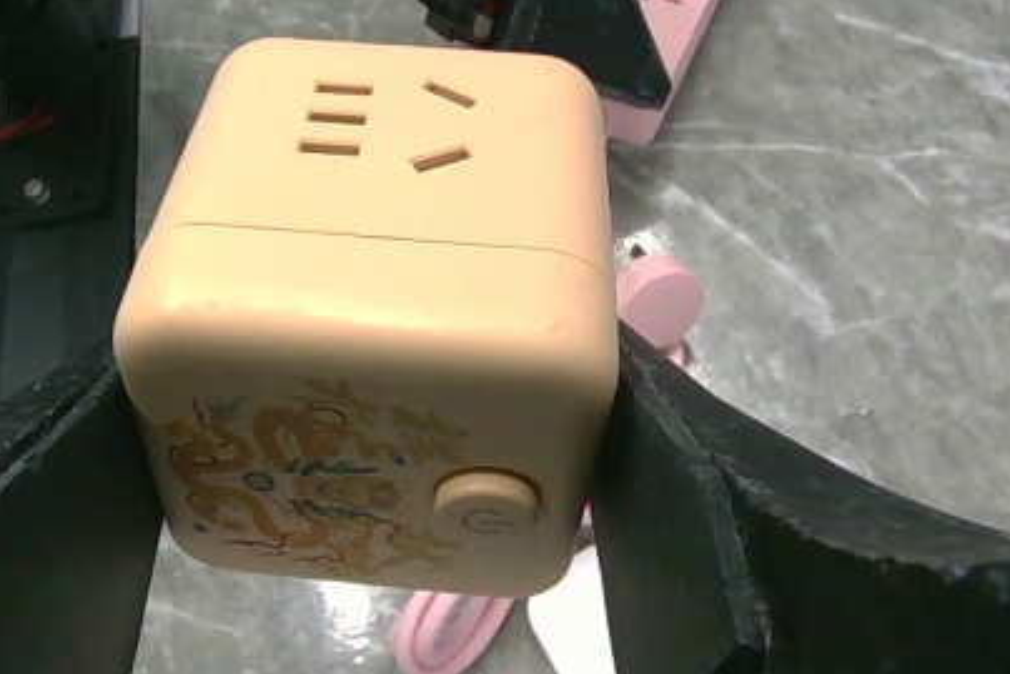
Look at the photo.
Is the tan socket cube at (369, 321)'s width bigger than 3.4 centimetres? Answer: yes
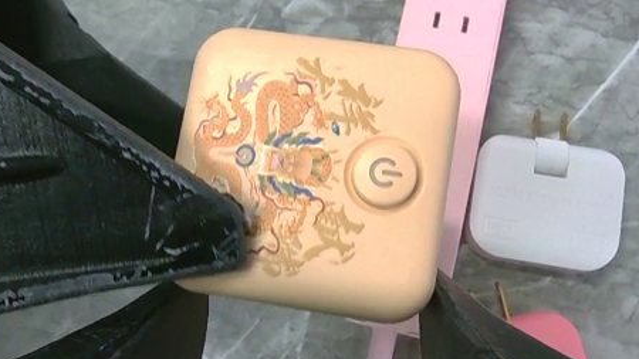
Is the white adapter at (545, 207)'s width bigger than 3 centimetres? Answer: yes
